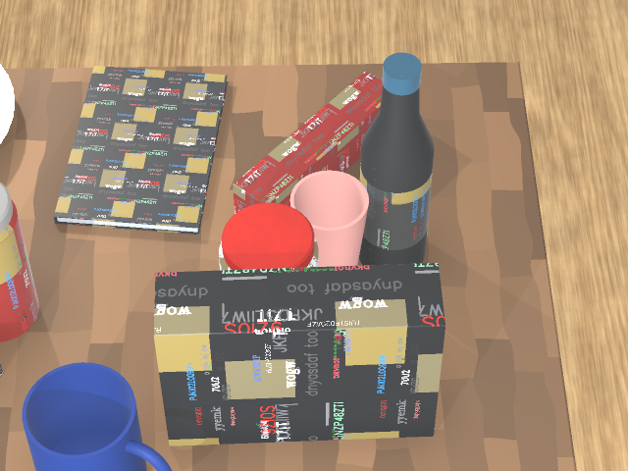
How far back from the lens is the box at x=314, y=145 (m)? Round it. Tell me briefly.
It's roughly 1.4 m from the lens.
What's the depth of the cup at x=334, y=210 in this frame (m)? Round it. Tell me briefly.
1.3 m from the camera.
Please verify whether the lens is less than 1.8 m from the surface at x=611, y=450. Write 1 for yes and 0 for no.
0
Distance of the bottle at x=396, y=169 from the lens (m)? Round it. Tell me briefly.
Approximately 1.2 m.
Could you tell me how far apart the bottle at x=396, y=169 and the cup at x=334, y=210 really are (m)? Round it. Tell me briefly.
roughly 0.1 m
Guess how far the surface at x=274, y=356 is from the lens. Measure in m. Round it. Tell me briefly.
I'd estimate 1.2 m.
